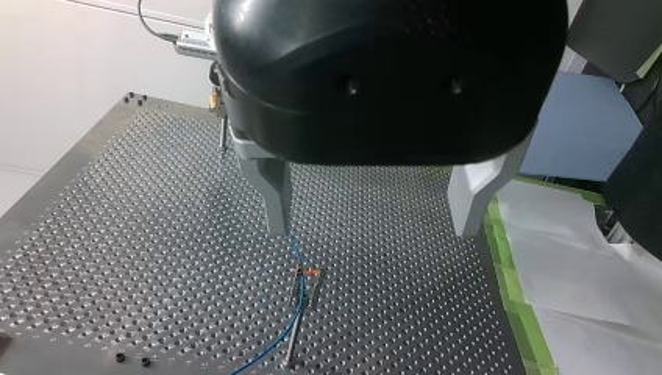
lens-to-orange-marked clip at (311, 272) distance (cm) = 72.4
pixel (416, 269) distance from viewpoint (cm) = 79.9
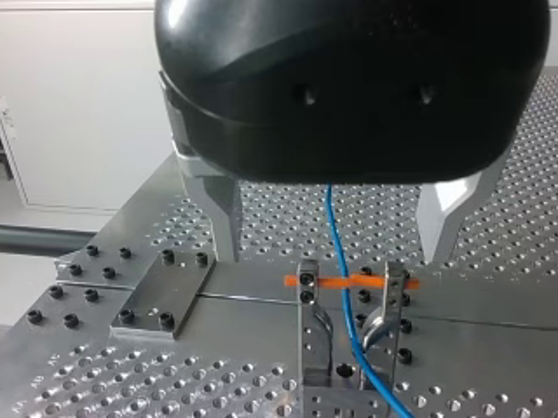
lens-to-clip at (314, 321) distance (cm) = 16.8
pixel (468, 312) distance from viewpoint (cm) = 38.8
